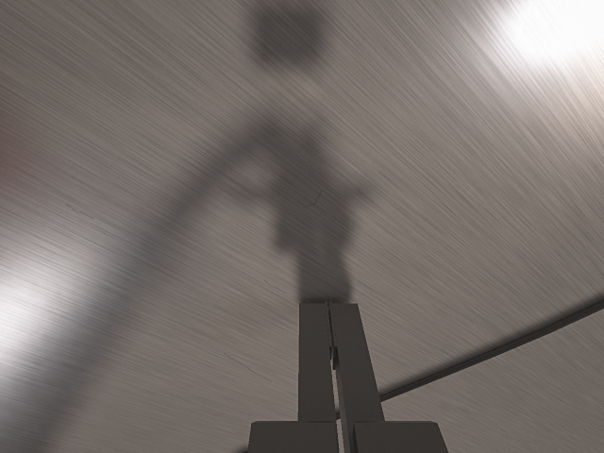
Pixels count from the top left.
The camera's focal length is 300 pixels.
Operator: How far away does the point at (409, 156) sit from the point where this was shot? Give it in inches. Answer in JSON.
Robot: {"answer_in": 3.5}
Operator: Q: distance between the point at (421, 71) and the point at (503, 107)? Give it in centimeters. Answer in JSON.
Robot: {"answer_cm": 2.7}
